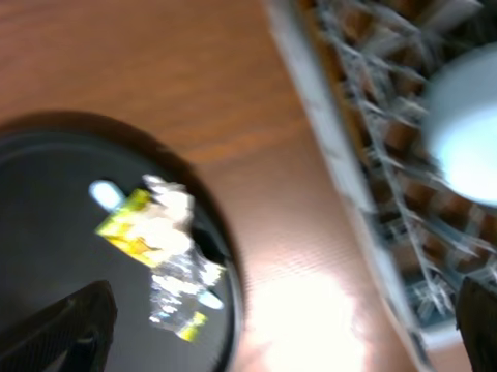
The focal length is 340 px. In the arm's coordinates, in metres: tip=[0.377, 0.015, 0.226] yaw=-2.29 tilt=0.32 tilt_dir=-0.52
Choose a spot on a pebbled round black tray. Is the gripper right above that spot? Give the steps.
Pebbled round black tray: at (34, 253)
Going straight down, the gripper lands at: (302, 192)
Gap right in the picture ≈ -0.286 m
Gap up in the picture ≈ -0.071 m
Picture right, in the arm's axes = (cos(yaw), sin(yaw)) = (cos(-2.29), sin(-2.29)) = (-0.659, -0.752)
Picture up, in the arm's axes = (-sin(yaw), cos(yaw)) = (0.752, -0.659)
Move = gap right * picture right + gap up * picture up = -0.286 * (-0.659, -0.752) + (-0.071) * (0.752, -0.659) = (0.135, 0.262) m
Target = tip + move = (0.377, 0.015) + (0.135, 0.262) = (0.512, 0.277) m
Distance to move = sqrt(0.135^2 + 0.262^2) = 0.295 m
Lined up (within 0.02 m)? 0.295 >= 0.02, so no
